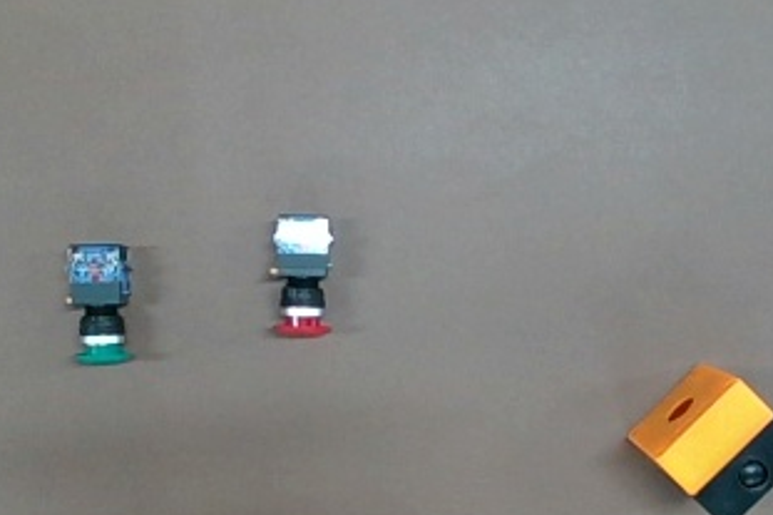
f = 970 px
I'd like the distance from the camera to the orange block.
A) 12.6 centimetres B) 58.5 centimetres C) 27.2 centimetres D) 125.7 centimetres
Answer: B) 58.5 centimetres
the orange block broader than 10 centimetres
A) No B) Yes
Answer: A) No
